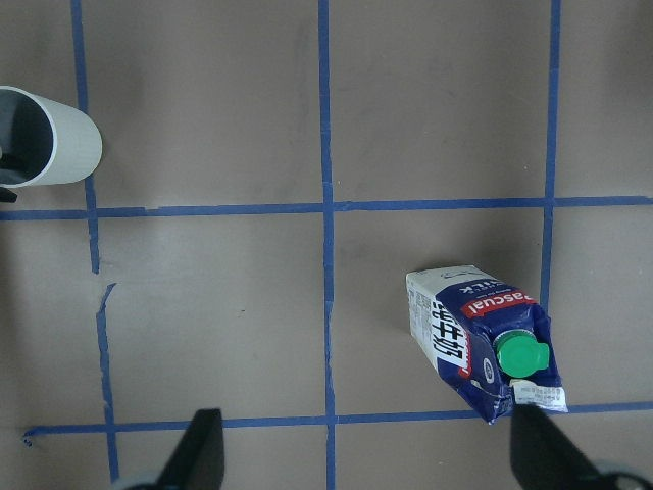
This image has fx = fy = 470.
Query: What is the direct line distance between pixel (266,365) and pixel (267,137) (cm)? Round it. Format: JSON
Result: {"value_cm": 25}
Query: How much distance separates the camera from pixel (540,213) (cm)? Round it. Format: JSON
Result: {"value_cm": 51}
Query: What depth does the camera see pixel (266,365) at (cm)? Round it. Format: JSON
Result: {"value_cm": 52}
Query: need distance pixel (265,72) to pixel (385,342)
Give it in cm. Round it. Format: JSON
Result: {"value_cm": 31}
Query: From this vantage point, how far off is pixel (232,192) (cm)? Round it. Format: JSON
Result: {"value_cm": 49}
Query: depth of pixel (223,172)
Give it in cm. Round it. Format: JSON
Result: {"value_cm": 49}
